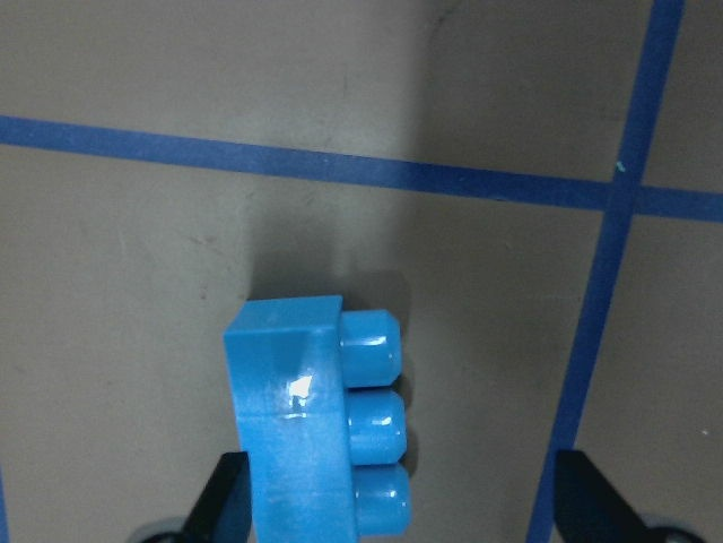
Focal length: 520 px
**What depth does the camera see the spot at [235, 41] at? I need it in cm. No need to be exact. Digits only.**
17

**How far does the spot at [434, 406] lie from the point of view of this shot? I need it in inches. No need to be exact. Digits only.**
8

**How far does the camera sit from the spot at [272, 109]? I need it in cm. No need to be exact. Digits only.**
18

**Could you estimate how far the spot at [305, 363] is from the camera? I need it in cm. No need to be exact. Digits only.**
17

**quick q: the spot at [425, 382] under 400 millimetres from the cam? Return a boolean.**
True

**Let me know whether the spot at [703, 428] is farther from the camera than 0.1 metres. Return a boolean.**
True

